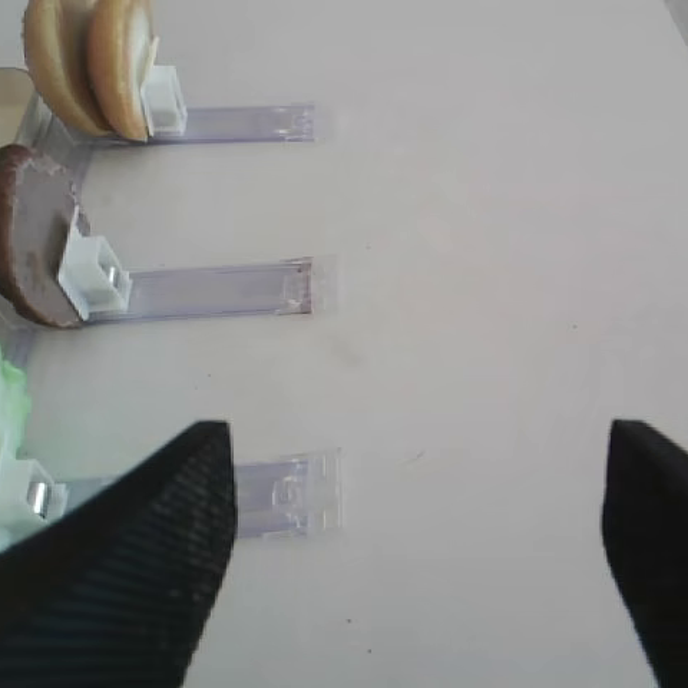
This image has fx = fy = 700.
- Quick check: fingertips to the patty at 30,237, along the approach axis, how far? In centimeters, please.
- roughly 18.2 cm
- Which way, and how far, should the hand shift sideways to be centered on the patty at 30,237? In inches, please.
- left: 6.3 in
